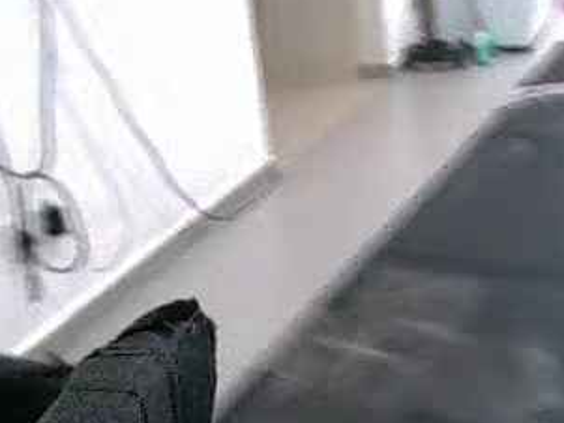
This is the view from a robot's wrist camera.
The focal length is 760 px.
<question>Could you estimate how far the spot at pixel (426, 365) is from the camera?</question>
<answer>12.5 in</answer>
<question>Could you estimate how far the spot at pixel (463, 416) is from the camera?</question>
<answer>11.2 in</answer>
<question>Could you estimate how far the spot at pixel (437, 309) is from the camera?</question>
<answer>14.1 in</answer>
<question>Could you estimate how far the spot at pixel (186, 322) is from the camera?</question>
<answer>3.9 in</answer>
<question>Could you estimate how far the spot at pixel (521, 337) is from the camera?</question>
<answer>12.9 in</answer>
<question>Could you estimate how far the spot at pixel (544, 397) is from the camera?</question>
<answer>11.4 in</answer>
